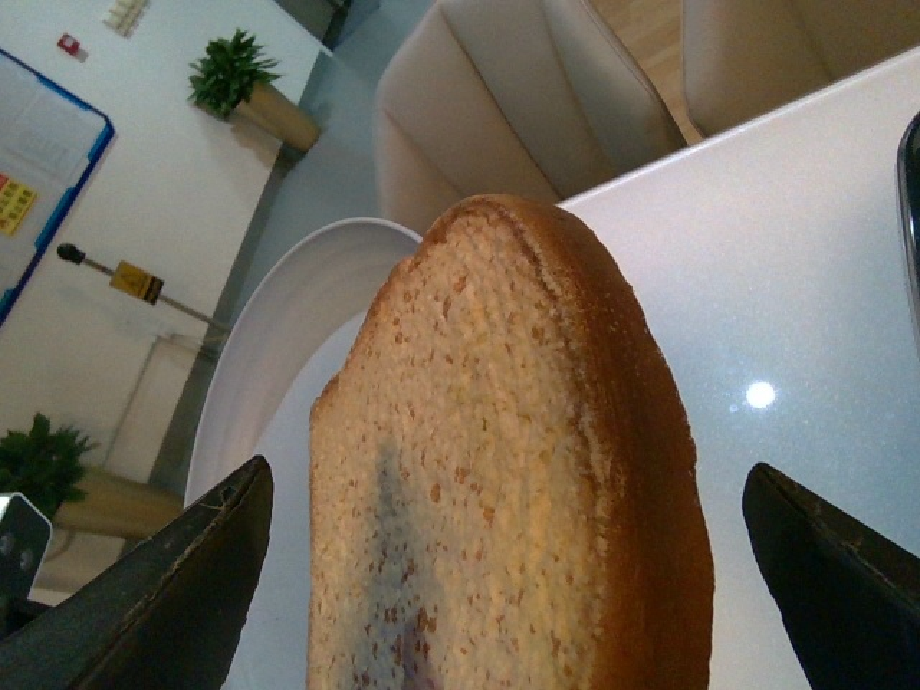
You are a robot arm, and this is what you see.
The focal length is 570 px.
[request] Are my jaws positioned on the right of the plate at pixel (x=298, y=324)? Write 1 for yes and 0 for no.
[reply] 1
[request] vertically in the picture, does the plate at pixel (x=298, y=324) go down or up to reach the bread at pixel (x=509, y=538)?
[reply] down
[request] Looking at the picture, would you say the bread at pixel (x=509, y=538) is left or right of the plate at pixel (x=298, y=324)?
[reply] right
[request] How does the bread at pixel (x=509, y=538) compare with the plate at pixel (x=298, y=324) in distance from the camera? Answer farther or closer.
[reply] closer
